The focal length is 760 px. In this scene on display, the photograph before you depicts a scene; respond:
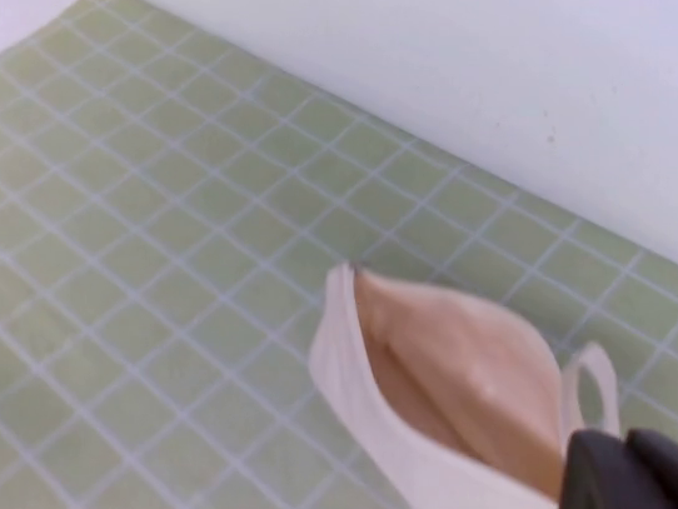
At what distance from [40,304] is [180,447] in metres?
0.156

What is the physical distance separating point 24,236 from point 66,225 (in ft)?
0.103

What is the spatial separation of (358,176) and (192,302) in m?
0.171

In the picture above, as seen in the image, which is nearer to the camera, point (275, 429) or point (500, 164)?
point (275, 429)

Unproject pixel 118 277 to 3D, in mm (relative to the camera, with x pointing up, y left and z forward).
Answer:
(-16, 159, 544)

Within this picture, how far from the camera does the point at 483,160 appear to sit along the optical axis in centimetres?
60.2

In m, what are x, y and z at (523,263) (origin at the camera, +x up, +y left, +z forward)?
(-0.006, -0.133, 0.551)

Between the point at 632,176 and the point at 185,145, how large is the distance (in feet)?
1.122

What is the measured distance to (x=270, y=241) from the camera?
56.5 centimetres

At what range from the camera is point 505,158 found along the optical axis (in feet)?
1.921

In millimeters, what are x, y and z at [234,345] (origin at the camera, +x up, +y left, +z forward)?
(-61, 70, 505)

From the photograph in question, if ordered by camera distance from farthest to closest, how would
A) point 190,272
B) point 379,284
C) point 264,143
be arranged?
point 264,143 > point 190,272 > point 379,284

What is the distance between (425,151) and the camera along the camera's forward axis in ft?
2.048

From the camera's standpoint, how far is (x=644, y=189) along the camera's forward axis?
52.6 cm

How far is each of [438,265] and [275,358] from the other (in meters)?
0.139

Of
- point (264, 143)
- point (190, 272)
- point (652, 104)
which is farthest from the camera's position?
point (264, 143)

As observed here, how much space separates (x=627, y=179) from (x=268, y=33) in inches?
12.79

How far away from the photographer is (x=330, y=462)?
453mm

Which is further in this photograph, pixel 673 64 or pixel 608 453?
pixel 673 64

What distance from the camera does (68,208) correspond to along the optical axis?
1.915 feet

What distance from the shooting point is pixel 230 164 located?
61.5 cm

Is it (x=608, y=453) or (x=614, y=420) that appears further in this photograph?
(x=614, y=420)

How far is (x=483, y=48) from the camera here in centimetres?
52.9
